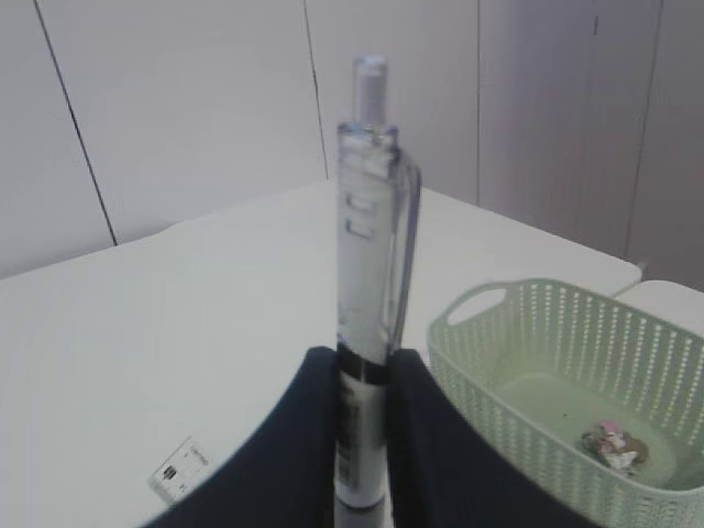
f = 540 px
Out of the spot at pixel (99,284) and the spot at pixel (658,175), closest to the camera is the spot at pixel (99,284).
Measured from the camera, the spot at pixel (99,421) is 49.2 centimetres away.
The distance between the lens and the spot at pixel (20,219) is 78.2 centimetres.
The spot at pixel (652,146) sits 153.7 centimetres from the camera.
From the viewpoint of this photo, the spot at pixel (552,53) is 123.6 centimetres away.
From where the picture was taken, the spot at pixel (210,320) is about 62.8 centimetres away.
